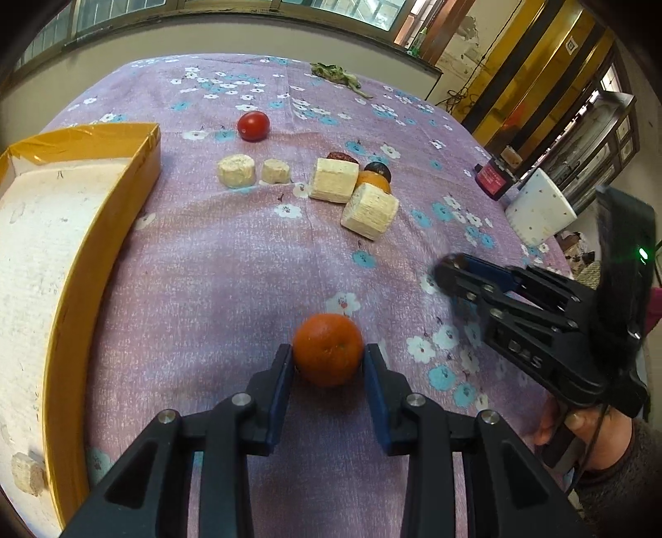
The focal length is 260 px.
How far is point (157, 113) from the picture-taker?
0.196 metres

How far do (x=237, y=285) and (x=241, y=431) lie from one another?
0.087 m

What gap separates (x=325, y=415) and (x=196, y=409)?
6.5 cm

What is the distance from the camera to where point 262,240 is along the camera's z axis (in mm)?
157

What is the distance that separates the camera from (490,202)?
325 mm

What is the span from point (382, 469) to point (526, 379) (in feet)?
0.579

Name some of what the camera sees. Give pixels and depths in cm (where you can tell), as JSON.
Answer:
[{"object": "small orange mandarin", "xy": [328, 349], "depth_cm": 10.6}, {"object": "purple flowered cloth", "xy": [232, 269], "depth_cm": 14.1}, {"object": "yellow box", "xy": [104, 232]}]

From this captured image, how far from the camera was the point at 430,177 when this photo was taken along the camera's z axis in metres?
0.280

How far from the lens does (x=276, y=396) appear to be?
3.24 inches

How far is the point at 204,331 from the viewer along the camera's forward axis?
12.0 centimetres

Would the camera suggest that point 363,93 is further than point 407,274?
Yes

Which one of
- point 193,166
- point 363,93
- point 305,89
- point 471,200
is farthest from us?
point 363,93

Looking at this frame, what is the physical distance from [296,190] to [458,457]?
0.728 feet

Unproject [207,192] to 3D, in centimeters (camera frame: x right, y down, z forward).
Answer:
(-8.7, -6.8, 16.3)

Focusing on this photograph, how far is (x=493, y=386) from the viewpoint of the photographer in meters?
0.160

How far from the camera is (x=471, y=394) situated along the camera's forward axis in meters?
0.150

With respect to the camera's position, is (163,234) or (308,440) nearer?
(308,440)

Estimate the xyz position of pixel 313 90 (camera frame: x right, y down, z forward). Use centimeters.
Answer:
(-2.3, -32.0, 32.7)
